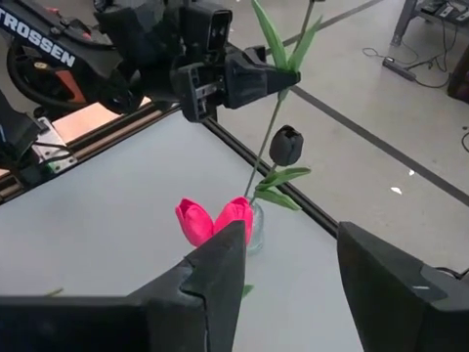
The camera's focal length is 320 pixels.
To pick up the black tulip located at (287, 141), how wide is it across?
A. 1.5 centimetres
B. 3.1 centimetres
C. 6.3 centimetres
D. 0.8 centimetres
B.
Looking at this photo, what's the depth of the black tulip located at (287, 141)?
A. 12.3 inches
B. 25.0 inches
A.
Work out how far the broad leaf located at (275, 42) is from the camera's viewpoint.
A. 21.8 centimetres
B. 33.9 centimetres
B.
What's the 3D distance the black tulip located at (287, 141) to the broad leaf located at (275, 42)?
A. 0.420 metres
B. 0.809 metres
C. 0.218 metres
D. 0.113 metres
D.
